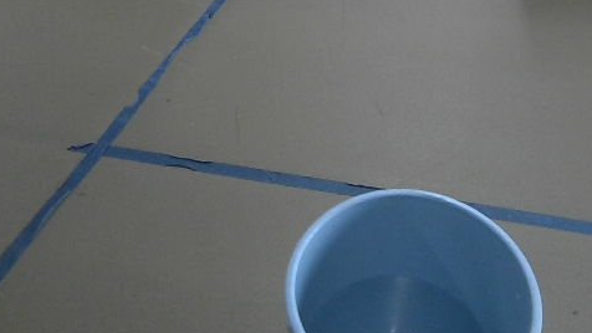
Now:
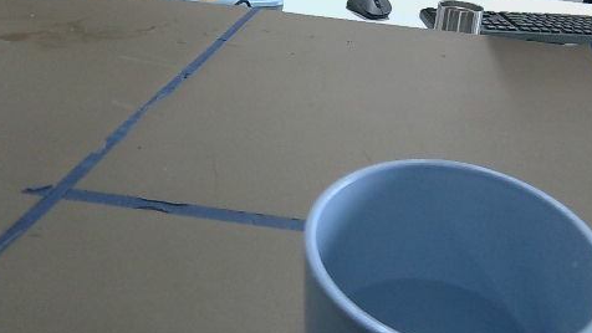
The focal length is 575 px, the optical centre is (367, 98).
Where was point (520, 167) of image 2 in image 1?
[525, 118]
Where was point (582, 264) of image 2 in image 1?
[521, 301]
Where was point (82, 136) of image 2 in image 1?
[117, 87]
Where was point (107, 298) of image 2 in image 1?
[145, 256]
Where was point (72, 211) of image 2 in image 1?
[112, 169]
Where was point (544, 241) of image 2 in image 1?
[496, 270]
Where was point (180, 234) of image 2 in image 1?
[206, 192]
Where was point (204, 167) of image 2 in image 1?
[227, 120]
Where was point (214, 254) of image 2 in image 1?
[235, 213]
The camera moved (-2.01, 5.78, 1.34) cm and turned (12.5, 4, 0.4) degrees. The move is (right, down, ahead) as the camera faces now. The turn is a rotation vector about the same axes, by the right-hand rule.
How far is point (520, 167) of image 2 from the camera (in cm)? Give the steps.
Same point in image 1: (525, 118)
Lens distortion: small
Corrected for the turn = (525, 118) rotated by (-12.5, -4, -0.4) degrees = (487, 244)
Parallax in y = 244 − 167 = 77 px
Pixels from centre = 244 − 98 = 146 px
Depth = (focal length × move down − pixels from centre × move ahead) / parallax = (575 × 5.78 − 146 × 1.34) / 77 = (3323.5 − 195.64) / 77 = 3127.86 / 77 = 40.6 cm
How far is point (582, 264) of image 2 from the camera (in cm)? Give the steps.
Same point in image 1: (521, 301)
Lens distortion: small
Corrected for the turn = (521, 301) rotated by (-12.5, -4, -0.4) degrees = (495, 450)
Parallax in y = 450 − 264 = 186 px
Pixels from centre = 450 − 98 = 352 px
Depth = (focal length × move down − pixels from centre × move ahead) / parallax = (575 × 5.78 − 352 × 1.34) / 186 = (3323.5 − 471.68) / 186 = 2851.82 / 186 = 15.3 cm
